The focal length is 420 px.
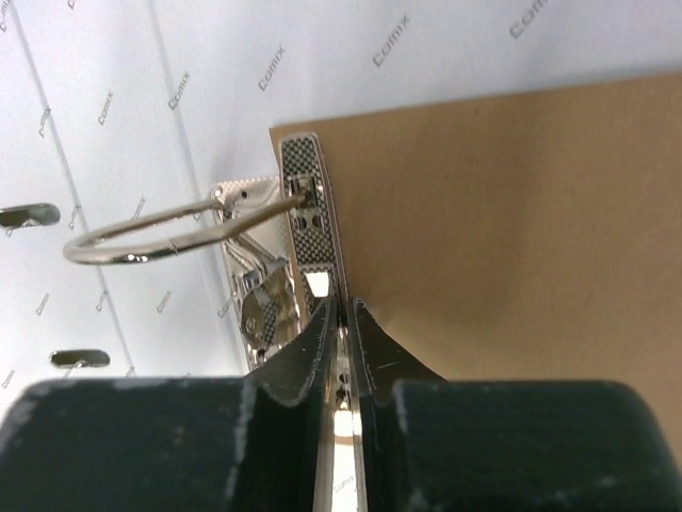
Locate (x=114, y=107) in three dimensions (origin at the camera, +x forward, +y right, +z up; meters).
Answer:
(0.164, -0.092, 0.060)

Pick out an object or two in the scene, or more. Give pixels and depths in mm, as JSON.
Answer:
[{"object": "brown card panel", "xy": [512, 213], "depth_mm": 124}]

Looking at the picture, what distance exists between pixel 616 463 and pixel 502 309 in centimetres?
11.1

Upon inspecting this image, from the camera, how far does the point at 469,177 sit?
0.12 m

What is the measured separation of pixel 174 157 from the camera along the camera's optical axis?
0.533ft

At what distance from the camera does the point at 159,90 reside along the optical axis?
154mm

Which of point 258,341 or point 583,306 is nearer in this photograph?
point 583,306

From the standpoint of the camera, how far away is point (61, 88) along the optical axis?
170mm

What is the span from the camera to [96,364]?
8.92 inches

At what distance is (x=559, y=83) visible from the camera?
4.24 inches

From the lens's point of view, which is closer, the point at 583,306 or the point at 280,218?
the point at 583,306

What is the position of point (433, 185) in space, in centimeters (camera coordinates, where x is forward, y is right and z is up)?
(13.0, 2.7, 2.3)

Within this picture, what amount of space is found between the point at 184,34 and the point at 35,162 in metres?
0.10

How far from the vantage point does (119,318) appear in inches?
8.15

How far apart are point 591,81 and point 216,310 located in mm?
158

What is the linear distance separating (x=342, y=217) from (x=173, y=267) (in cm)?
8.6

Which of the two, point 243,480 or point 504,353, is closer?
point 243,480

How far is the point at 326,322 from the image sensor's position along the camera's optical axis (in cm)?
11.6
